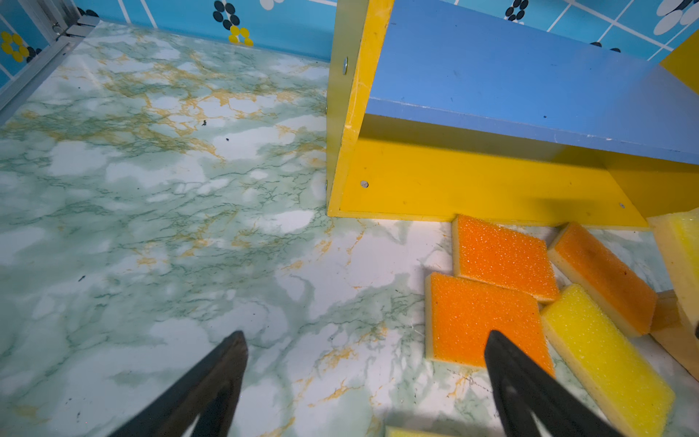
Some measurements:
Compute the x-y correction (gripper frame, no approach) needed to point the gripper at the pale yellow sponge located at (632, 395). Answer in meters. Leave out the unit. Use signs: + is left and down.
[-0.251, 0.163]
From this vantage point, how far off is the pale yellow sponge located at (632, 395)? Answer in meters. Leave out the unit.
0.227
